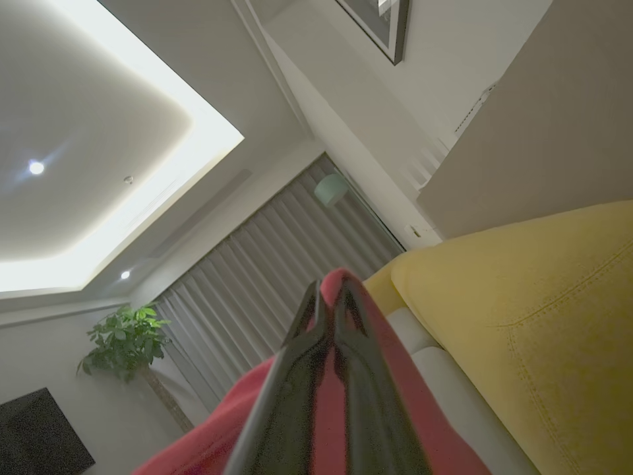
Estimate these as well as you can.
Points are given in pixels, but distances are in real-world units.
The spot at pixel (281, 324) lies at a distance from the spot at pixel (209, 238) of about 131.4cm.
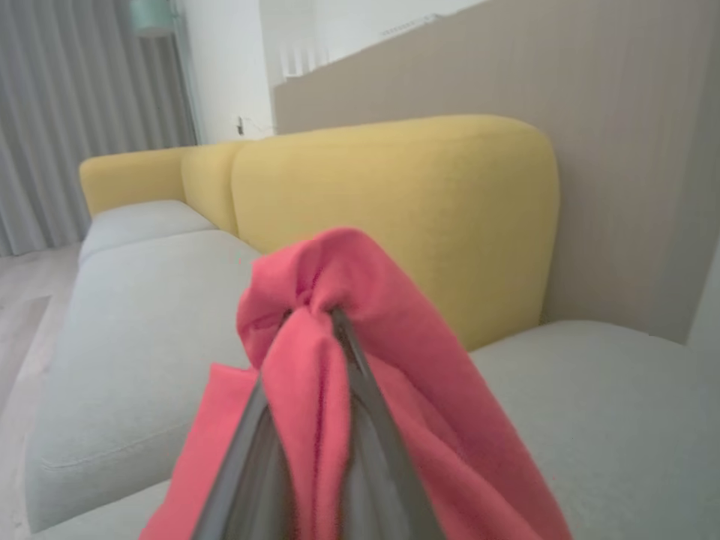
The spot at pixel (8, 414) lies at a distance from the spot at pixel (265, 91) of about 158.1cm.
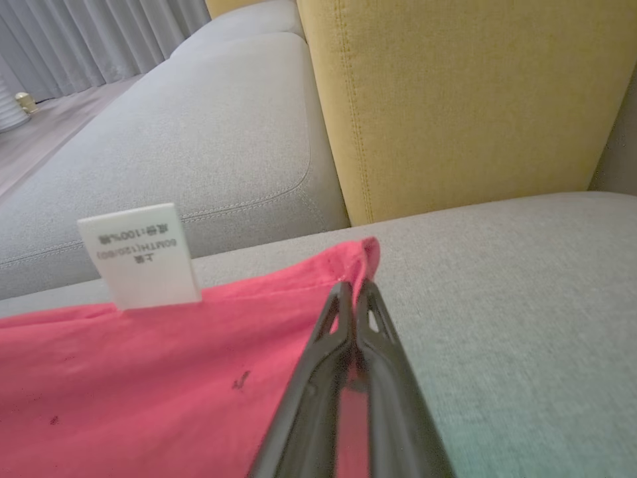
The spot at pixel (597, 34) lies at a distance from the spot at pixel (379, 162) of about 21.4cm.
